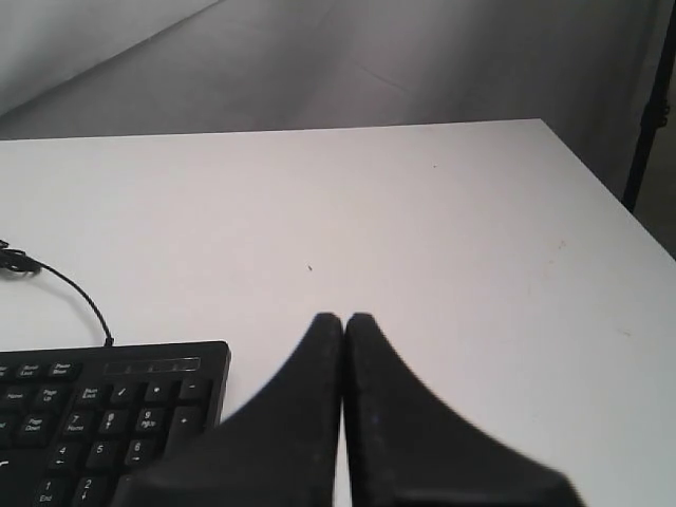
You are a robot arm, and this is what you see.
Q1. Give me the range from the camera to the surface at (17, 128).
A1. 88.9 cm

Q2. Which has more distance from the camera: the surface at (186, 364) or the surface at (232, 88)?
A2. the surface at (232, 88)

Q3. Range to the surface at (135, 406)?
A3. 29.6 cm

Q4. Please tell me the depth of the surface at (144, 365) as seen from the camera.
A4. 32.1 cm

